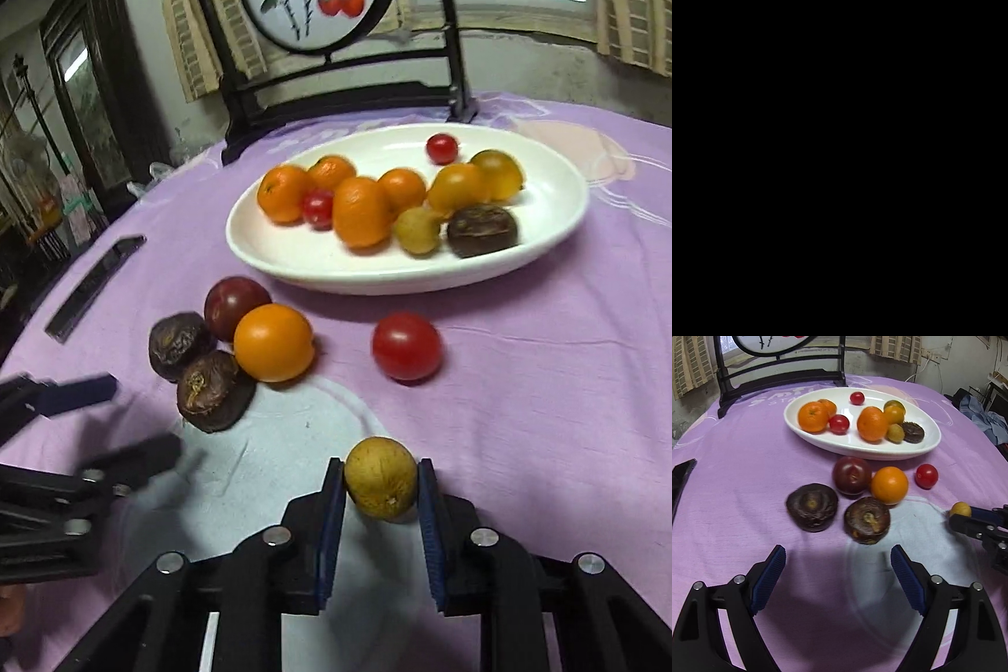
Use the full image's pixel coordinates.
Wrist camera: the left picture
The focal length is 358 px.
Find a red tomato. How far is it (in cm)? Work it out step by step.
Location: (407, 346)
Endpoints: (398, 312), (416, 383)
Size in the image = √((416 - 398)² + (383 - 312)²) = 73 px
Physical size ≈ 3.1 cm
Distance = focal length · physical size / size in the image = 358 · 3.1 / 73 = 15.2 cm
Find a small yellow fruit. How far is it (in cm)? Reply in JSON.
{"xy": [381, 477], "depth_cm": 10.8}
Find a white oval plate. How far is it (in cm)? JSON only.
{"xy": [541, 215], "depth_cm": 20.5}
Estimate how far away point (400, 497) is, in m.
0.110
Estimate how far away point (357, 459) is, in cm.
11.2
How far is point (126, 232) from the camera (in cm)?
35.7
